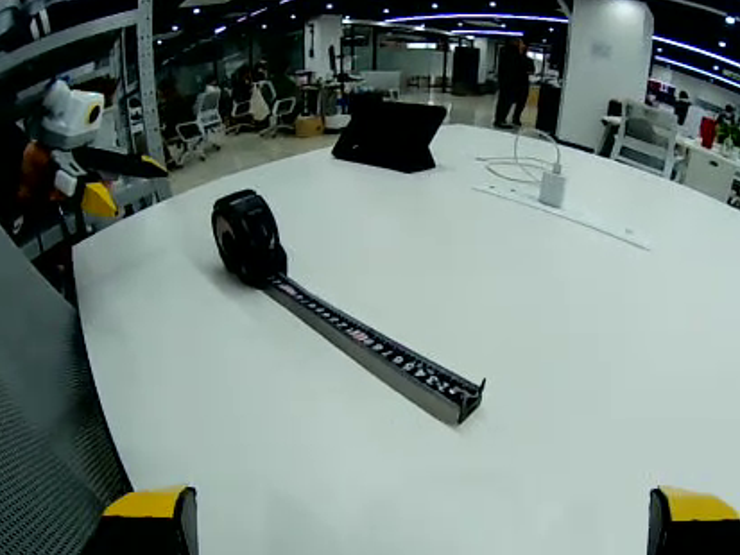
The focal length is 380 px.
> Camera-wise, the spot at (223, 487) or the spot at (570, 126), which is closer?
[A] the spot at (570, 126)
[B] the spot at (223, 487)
[B] the spot at (223, 487)
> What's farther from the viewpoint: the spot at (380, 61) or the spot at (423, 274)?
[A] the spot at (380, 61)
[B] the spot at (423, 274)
[A] the spot at (380, 61)
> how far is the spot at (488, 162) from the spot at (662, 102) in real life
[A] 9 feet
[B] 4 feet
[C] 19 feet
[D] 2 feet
[C] 19 feet
